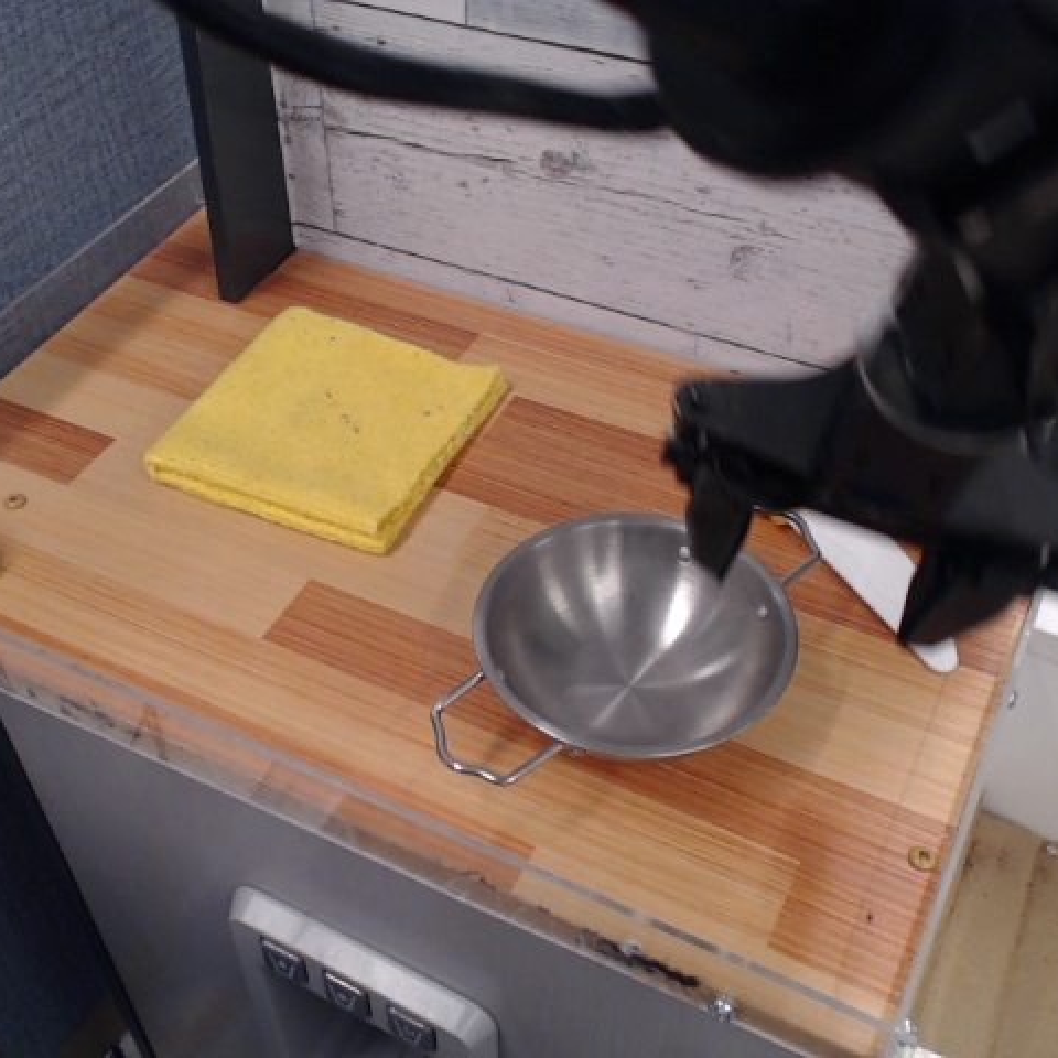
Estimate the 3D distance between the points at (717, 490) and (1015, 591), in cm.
7.4
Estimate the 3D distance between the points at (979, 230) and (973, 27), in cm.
5.3
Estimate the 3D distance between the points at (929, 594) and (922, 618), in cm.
0.7
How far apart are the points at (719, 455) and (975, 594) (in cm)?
7.0
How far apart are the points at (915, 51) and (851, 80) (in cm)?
0.7
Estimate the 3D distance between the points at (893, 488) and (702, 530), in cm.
5.7
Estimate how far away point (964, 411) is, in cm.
26.1
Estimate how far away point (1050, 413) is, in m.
0.25
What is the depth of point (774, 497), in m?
0.34
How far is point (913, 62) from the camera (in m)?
0.14
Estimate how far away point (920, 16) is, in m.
0.14
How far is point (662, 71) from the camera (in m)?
0.16
